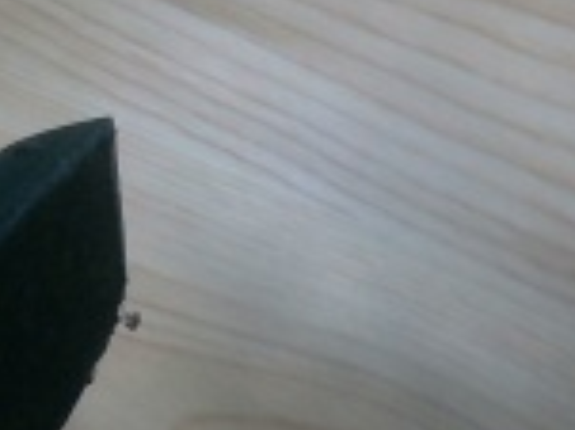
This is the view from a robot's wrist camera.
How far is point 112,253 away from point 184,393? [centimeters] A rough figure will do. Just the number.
5
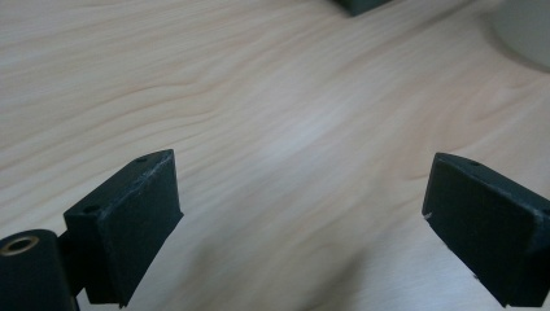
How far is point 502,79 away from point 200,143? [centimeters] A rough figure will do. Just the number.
20
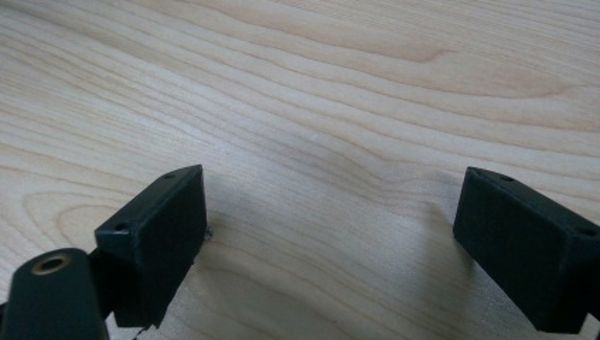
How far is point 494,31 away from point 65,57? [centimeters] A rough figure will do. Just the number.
20
